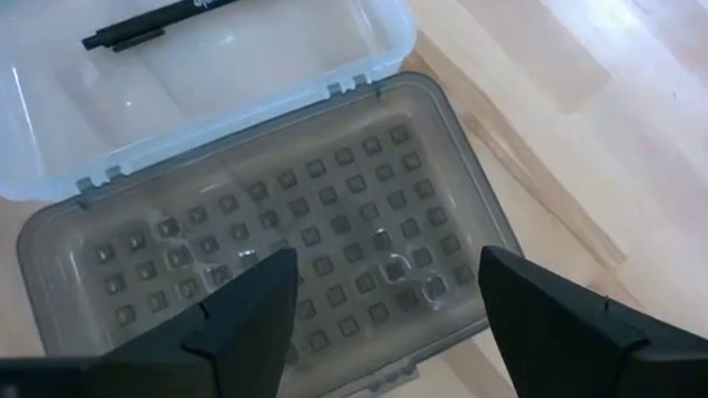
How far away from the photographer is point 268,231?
0.752ft

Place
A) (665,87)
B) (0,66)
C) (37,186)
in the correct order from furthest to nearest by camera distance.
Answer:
(665,87), (0,66), (37,186)

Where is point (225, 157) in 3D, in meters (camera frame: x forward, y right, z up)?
(0.235, -0.070, 0.023)

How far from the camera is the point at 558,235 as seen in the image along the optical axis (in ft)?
0.80

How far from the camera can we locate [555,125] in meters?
0.26

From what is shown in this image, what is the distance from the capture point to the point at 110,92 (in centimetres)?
23.9

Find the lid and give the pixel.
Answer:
[270, 246]

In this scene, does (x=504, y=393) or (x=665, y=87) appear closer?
(x=504, y=393)

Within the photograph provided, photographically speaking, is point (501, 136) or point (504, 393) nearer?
point (504, 393)

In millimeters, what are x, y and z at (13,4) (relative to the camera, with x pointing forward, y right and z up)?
(245, -196, 112)

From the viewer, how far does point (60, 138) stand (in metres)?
0.23

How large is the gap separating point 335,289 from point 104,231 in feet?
0.41

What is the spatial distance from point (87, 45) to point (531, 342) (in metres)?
0.27

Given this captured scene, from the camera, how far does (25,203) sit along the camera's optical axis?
8.89 inches

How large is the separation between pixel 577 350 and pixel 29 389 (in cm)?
7.2

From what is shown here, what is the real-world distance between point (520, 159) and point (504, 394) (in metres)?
0.13

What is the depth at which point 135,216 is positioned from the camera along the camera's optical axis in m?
0.23

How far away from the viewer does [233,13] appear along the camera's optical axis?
25.3cm
